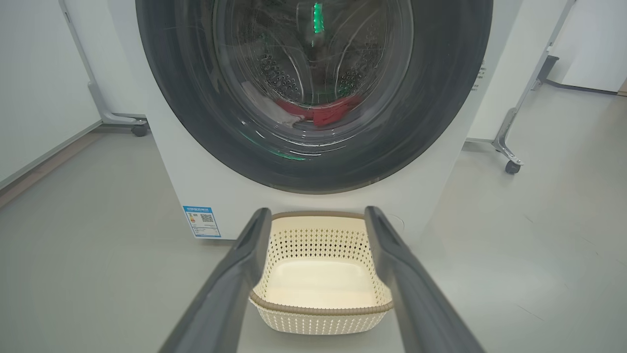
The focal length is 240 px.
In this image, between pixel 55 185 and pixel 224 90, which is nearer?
pixel 224 90

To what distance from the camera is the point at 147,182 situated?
712mm

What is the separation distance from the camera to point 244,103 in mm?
410

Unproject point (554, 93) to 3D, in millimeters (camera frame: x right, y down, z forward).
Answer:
(2265, -867, 2175)

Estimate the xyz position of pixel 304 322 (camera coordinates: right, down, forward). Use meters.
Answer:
(-0.018, 0.222, 0.384)

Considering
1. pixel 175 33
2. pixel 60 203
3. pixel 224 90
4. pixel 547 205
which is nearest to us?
pixel 175 33

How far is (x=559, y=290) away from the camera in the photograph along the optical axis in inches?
20.93

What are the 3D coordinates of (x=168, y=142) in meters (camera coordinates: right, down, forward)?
(-0.272, -0.078, 0.436)

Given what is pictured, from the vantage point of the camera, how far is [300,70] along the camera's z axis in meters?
0.421

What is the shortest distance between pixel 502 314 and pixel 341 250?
36.0cm

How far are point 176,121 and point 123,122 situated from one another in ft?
2.334

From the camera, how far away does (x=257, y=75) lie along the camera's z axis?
0.416m

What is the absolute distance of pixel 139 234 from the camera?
56.4 centimetres

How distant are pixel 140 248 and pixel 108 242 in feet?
0.262

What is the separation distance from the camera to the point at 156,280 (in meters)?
0.481

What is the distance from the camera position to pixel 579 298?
20.36 inches

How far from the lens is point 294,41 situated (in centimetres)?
39.5

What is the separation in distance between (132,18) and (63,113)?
28.29 inches

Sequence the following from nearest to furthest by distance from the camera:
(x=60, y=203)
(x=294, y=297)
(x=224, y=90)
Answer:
(x=224, y=90)
(x=294, y=297)
(x=60, y=203)

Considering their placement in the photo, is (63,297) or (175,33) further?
(63,297)

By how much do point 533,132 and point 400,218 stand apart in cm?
134.0

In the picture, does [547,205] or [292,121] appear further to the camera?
[547,205]

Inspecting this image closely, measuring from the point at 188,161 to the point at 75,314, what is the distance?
34.8 cm
